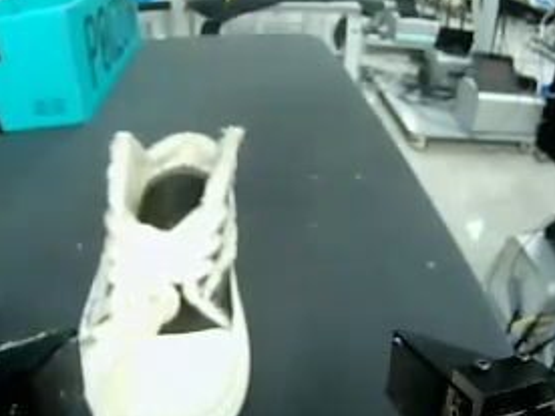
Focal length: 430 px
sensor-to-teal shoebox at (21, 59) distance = 422 mm
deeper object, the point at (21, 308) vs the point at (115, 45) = the point at (115, 45)
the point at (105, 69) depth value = 566 mm
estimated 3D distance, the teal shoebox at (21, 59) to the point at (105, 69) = 156 mm
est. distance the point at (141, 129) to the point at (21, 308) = 280 mm
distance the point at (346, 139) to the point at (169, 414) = 373 mm
